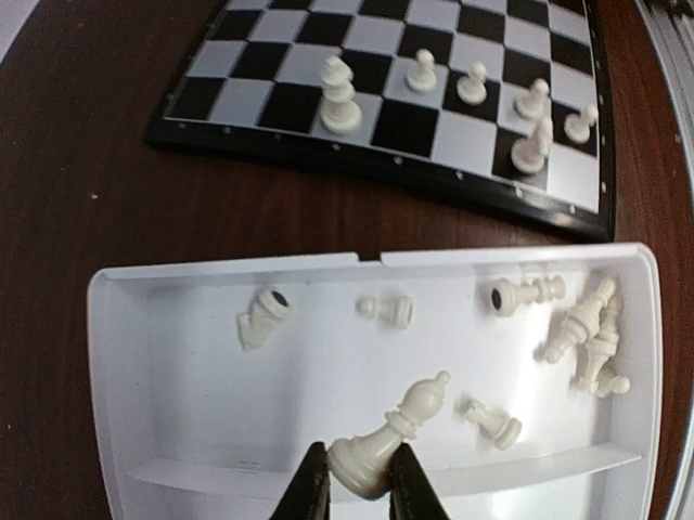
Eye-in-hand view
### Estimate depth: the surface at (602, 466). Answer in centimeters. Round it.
About 13 centimeters from the camera.

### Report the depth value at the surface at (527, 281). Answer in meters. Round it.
The camera is 0.16 meters from the surface at (527, 281).

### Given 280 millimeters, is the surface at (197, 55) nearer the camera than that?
yes

